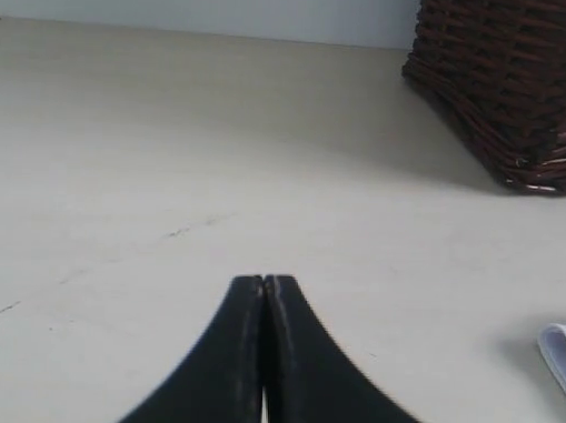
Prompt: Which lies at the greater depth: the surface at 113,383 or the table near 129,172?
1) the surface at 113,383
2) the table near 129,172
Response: 2

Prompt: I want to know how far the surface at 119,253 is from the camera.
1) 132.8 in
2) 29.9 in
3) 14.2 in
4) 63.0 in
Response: 3

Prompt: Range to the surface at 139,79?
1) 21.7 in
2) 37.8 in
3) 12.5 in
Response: 1

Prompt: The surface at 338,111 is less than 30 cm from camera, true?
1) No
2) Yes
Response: 1

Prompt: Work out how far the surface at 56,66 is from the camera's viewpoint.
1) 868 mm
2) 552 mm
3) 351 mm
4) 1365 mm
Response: 2

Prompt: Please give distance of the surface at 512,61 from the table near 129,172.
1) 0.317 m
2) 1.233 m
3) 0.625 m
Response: 1

